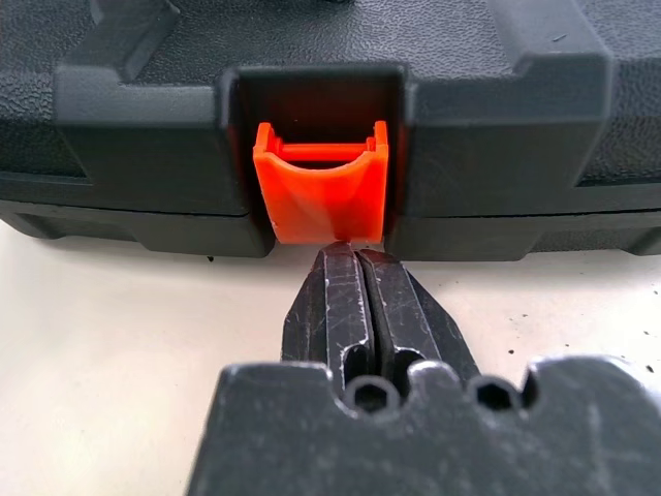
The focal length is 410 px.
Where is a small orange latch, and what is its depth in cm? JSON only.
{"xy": [315, 204], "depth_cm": 8.5}
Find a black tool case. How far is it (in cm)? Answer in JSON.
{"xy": [520, 105], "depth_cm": 6.9}
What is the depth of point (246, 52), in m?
0.081
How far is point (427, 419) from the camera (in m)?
0.041
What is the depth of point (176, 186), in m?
0.089
